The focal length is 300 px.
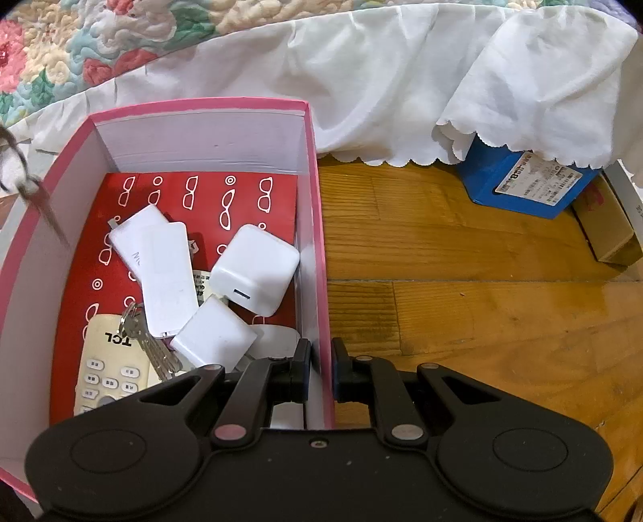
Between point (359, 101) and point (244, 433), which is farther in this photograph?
point (359, 101)

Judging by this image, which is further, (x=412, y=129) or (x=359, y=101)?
(x=412, y=129)

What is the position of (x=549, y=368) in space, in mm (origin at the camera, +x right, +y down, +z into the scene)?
(253, 97, 244)

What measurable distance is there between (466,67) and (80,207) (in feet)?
1.360

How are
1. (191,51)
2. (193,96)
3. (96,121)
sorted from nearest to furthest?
(96,121) → (191,51) → (193,96)

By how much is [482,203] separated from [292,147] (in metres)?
0.250

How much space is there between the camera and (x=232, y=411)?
0.062m

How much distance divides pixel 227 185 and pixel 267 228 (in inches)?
2.23

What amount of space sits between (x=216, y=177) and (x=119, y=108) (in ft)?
0.379

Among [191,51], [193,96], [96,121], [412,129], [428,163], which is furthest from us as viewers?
[428,163]

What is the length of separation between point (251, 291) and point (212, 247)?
0.213 ft

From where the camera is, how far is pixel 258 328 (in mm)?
204

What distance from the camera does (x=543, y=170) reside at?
0.269m

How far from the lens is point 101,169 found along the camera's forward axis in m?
0.219

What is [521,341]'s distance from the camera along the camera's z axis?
0.255 m

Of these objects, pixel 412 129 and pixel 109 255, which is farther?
pixel 412 129

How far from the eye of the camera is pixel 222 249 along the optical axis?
23.8 cm

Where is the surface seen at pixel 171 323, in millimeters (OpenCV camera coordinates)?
(-91, 28, 171)

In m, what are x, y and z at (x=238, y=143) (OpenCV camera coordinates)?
(-0.070, -0.119, 0.238)

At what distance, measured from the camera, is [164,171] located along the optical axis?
0.817 feet

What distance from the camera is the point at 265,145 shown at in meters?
0.243

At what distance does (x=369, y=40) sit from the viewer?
0.692 ft

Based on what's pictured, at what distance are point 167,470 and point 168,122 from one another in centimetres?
25.6
